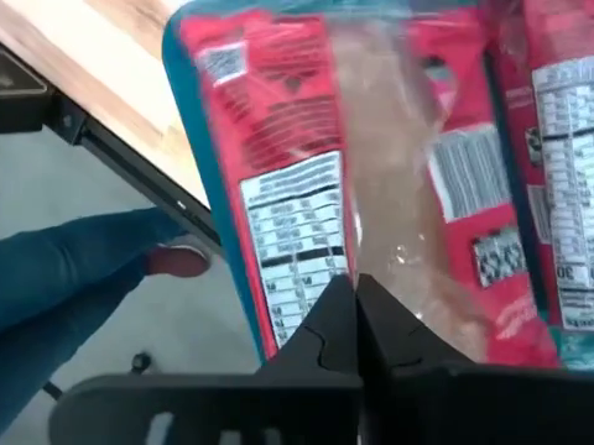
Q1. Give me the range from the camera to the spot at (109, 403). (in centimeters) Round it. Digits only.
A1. 3

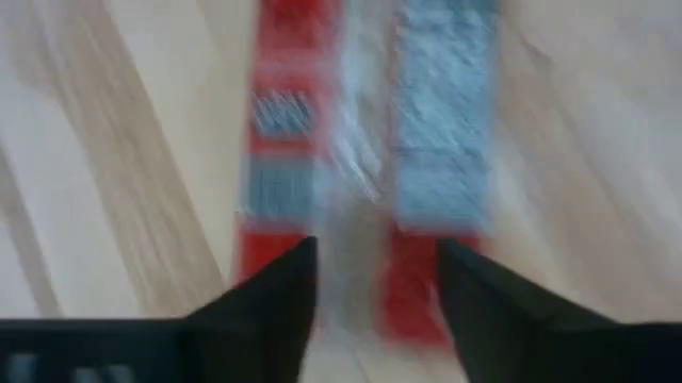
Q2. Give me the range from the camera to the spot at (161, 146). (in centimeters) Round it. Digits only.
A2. 16

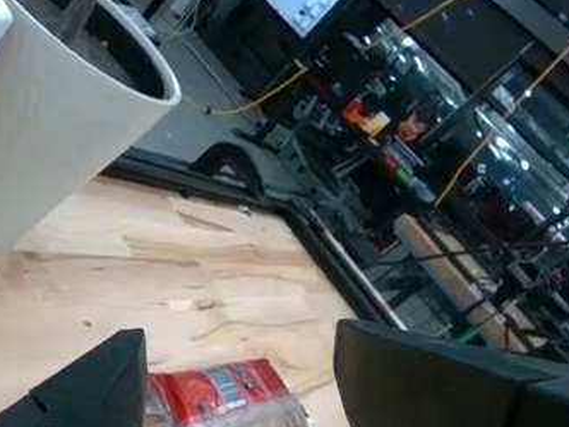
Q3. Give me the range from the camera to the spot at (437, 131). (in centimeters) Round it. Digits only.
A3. 316

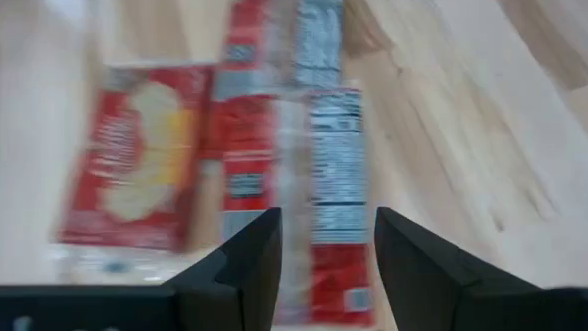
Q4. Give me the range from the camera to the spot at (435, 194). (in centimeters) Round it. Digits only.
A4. 22

